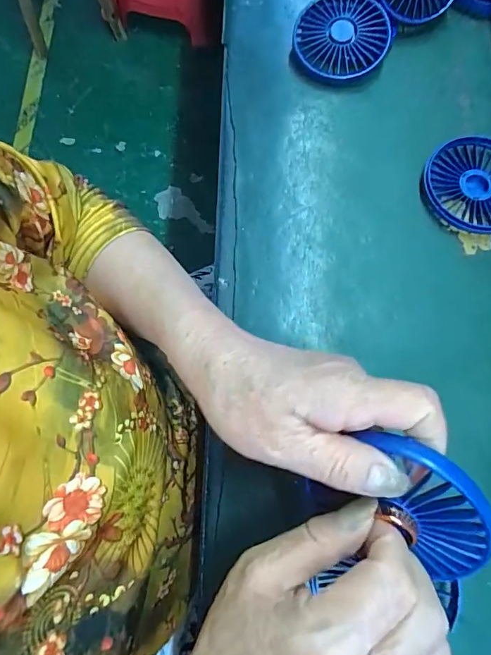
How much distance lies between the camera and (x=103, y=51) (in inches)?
50.39

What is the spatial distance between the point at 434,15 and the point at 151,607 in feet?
1.817

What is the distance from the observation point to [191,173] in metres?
1.154

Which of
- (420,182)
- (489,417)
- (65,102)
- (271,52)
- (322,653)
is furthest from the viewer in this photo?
(65,102)

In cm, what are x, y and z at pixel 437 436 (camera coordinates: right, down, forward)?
(8.6, 4.8, 19.3)

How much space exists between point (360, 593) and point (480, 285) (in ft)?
0.850

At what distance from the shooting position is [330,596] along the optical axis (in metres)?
0.176

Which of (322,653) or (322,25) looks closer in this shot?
(322,653)

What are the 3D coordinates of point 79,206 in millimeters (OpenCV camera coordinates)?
(-113, -84, 285)

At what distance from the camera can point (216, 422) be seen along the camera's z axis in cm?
20.9

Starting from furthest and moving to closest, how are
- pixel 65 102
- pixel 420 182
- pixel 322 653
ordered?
pixel 65 102 → pixel 420 182 → pixel 322 653

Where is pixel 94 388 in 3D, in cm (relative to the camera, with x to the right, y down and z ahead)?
(-7.4, 2.9, 21.2)

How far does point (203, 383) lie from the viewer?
20.9 centimetres

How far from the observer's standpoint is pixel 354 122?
375mm

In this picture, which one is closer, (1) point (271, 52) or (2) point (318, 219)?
(2) point (318, 219)

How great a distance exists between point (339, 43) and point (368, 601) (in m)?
0.425

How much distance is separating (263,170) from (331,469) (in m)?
0.273

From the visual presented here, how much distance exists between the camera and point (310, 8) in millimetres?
383

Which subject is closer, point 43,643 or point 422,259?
point 43,643

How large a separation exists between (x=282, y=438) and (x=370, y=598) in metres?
0.066

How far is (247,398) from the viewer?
0.641 ft

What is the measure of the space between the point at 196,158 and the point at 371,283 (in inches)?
37.87

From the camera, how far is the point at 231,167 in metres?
0.365
